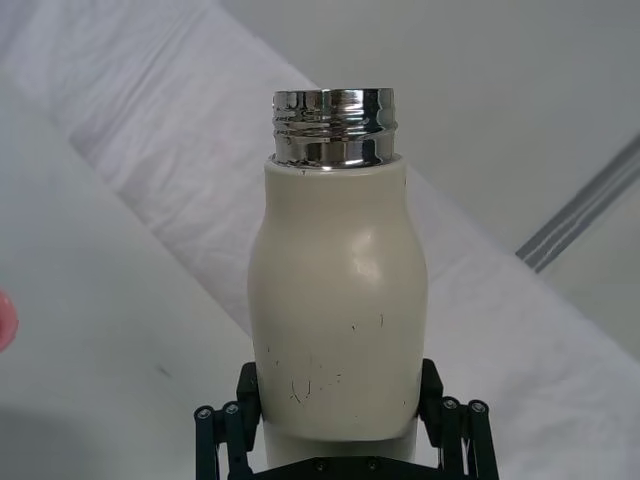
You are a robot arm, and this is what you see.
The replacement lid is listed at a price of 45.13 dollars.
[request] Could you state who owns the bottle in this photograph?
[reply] The photograph does not reveal who owns the bottle.
[request] Please report the distance between the lens and the bottle at <338, 300>. Use cm. Just the number.
[reply] 12.1
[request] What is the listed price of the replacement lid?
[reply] 45.13 dollars
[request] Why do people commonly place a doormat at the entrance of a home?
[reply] A doormat allows people to wipe dirt and moisture from their shoes before entering.
[request] From this vantage point, how far off is the spot at pixel <445, 72>, in cm? Just the number.
[reply] 74.6
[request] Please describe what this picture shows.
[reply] The picture shows a scuffed, cream-coloured bottle with a shiny metal threaded neck and no lid, positioned between the black jaws of a gripper above a pale surface with a white cloth.
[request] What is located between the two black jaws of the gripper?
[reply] A cream-coloured bottle is located between the two jaws.
